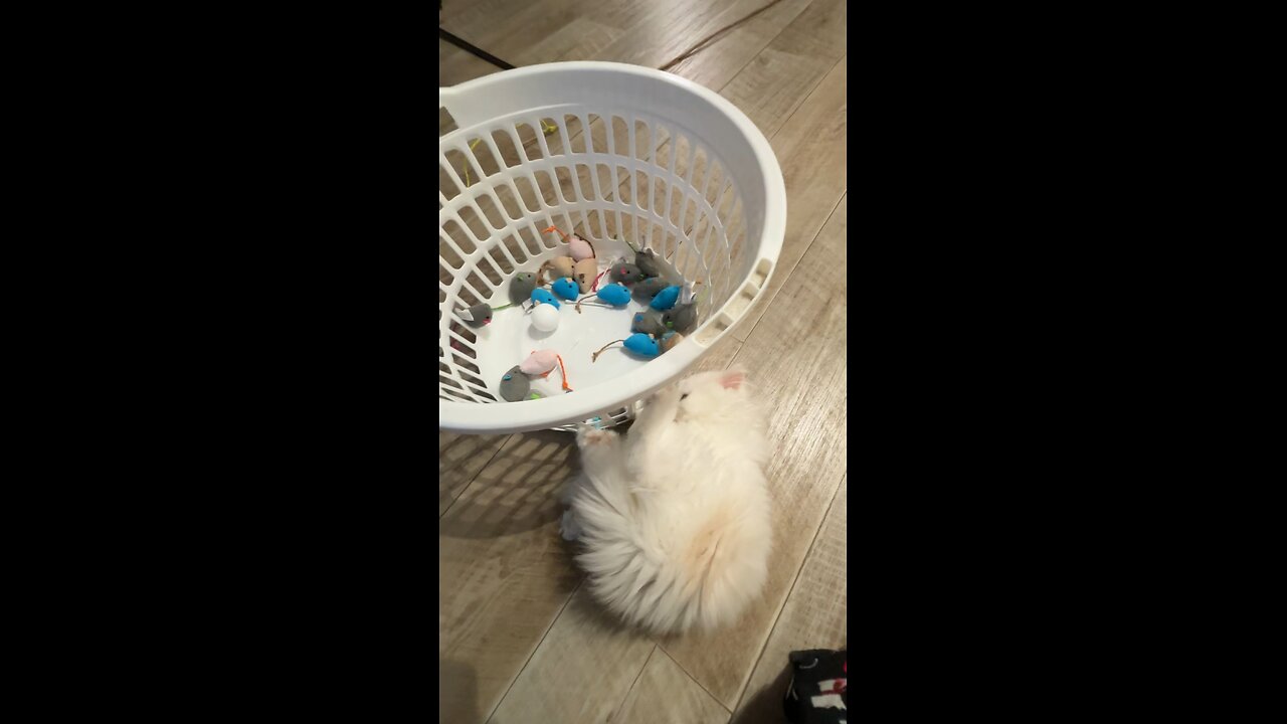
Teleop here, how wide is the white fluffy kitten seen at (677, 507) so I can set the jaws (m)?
0.203 metres
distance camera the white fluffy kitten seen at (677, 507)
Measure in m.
0.642 metres
